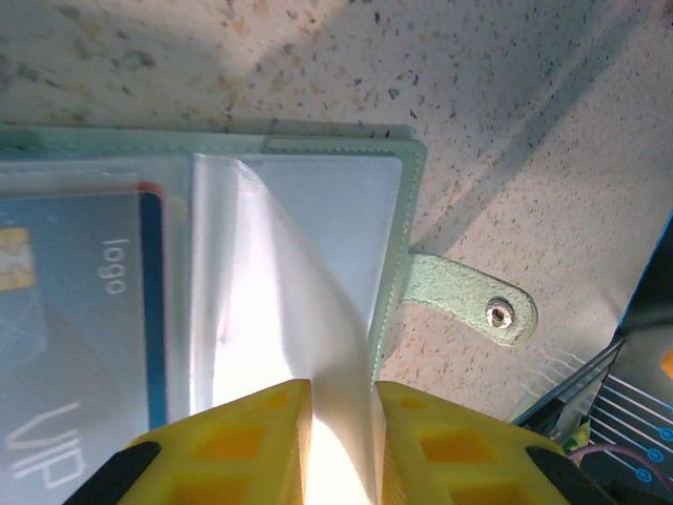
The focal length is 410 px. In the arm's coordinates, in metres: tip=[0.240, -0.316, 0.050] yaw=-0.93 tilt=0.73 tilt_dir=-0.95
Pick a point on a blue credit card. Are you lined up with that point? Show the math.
Blue credit card: pixel (74, 316)
Spot straight below the gripper: (342, 402)
Gap right in the image ≈ -0.040 m
Gap up in the image ≈ 0.028 m
Image right, in the arm's axes = (cos(yaw), sin(yaw)) = (cos(-0.93), sin(-0.93)) = (0.598, -0.802)
Image up, in the arm's axes = (-sin(yaw), cos(yaw)) = (0.802, 0.598)
Move = gap right * image right + gap up * image up = -0.040 * (0.598, -0.802) + 0.028 * (0.802, 0.598) = (-0.001, 0.049) m
Target = tip + move = (0.240, -0.316) + (-0.001, 0.049) = (0.239, -0.267) m
Distance to move = sqrt((-0.001)^2 + 0.049^2) = 0.049 m
Lined up (within 0.02 m)? 0.049 >= 0.02, so no
